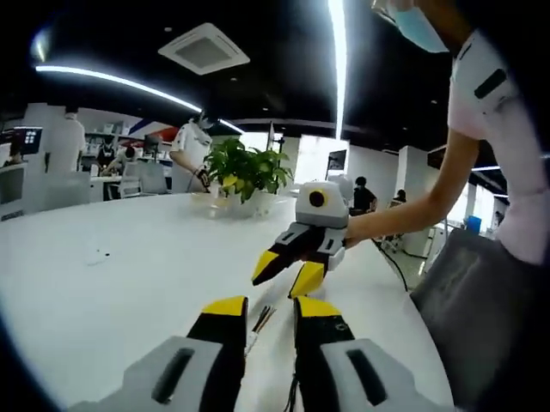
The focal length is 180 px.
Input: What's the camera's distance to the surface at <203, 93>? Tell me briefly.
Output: Looks like 3.60 metres.
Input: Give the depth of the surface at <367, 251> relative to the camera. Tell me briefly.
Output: Close to 0.52 metres.
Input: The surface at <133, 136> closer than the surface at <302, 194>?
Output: Nope
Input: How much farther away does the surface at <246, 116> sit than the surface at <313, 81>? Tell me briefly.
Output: The surface at <246, 116> sits 2.28 metres further back.
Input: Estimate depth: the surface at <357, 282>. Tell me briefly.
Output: Looks like 0.32 metres.
